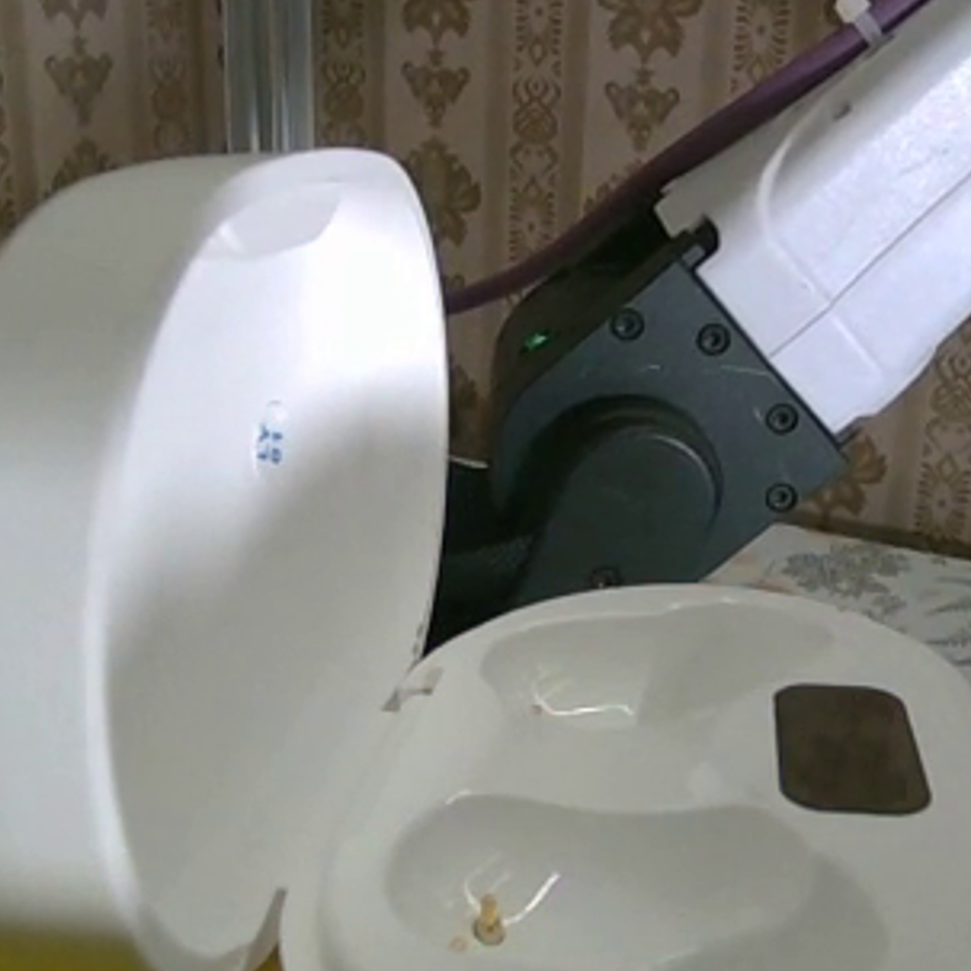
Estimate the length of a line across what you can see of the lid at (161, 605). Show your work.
True size ≈ 3.6 cm
Edges: (125, 966), (206, 159)
Size in the image = √((206 − 125)² + (966 − 159)²) = 811 px
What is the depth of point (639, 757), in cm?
7.3
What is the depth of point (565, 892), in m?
0.063
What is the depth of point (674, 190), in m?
0.285
